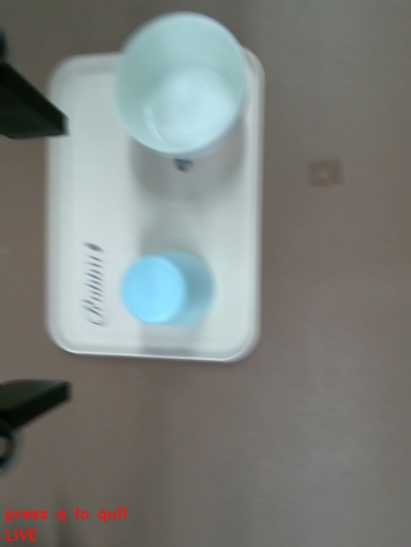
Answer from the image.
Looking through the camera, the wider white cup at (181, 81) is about 39.7 cm away.
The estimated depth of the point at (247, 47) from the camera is 40.4 cm.
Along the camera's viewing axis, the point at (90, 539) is 43.4 cm out.
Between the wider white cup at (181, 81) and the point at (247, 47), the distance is 7.3 cm.
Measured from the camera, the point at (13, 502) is 45.2 cm away.
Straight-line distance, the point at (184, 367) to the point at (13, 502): 25.5 cm.
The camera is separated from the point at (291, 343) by 39.4 cm.
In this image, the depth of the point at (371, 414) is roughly 37.9 cm.
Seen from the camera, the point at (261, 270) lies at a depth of 40.0 cm.
